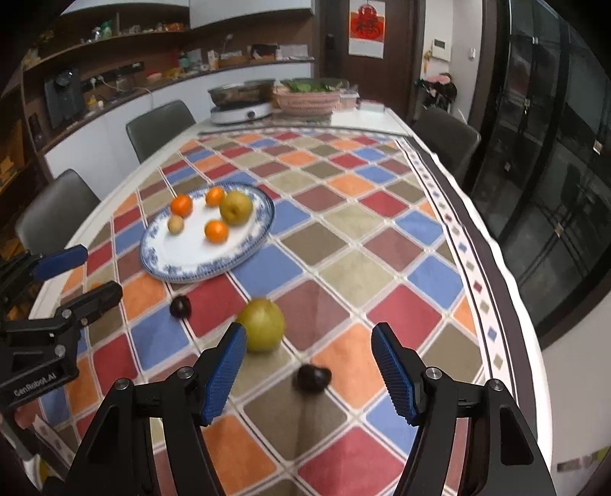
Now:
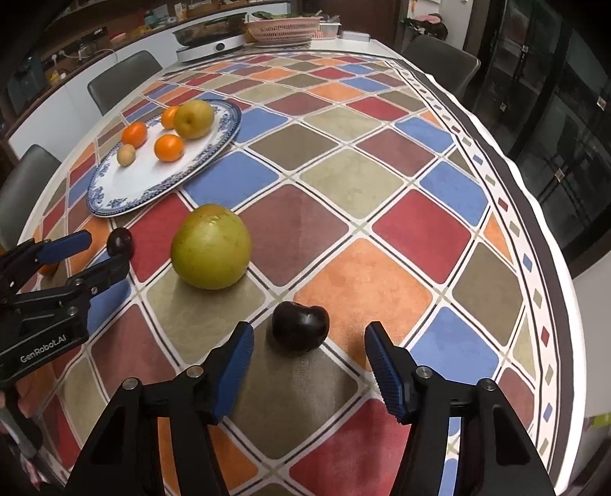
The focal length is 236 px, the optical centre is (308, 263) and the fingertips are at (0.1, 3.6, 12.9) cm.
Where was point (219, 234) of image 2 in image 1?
[267, 318]
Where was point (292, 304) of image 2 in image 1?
[309, 365]
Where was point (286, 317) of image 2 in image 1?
[305, 372]
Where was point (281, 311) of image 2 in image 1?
[302, 369]
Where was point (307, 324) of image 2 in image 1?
[318, 376]
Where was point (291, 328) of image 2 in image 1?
[307, 379]
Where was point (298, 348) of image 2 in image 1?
[310, 391]
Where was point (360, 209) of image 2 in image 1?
[359, 301]
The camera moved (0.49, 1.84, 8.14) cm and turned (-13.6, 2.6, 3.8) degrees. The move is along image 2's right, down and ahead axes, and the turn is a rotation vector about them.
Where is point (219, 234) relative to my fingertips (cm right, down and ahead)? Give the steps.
In image 1: (267, 318)
Lens distortion: too large to triangulate
Depth by eye ≈ 11.2 cm
Right of the camera ≈ -4.5 cm
Down from the camera ≈ -1.5 cm
Offset = (right, down, depth) - fingertips = (-4.5, -1.5, 11.2) - (0.1, 3.6, 12.9) = (-4.6, -5.1, -1.7) cm
Between the fingers? no
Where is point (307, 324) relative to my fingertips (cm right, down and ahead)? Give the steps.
In image 1: (318, 376)
Lens distortion: too large to triangulate
Depth by eye ≈ 11.0 cm
Right of the camera = (x - centre x) × depth / focal length = (307 - 308) × 11.0 / 236 = 0.0 cm
Down from the camera = (y - centre y) × depth / focal length = (324 - 263) × 11.0 / 236 = 2.8 cm
Offset = (right, down, depth) - fingertips = (0.0, 2.8, 11.0) - (0.1, 3.6, 12.9) = (-0.1, -0.8, -1.9) cm
Between the fingers? maybe
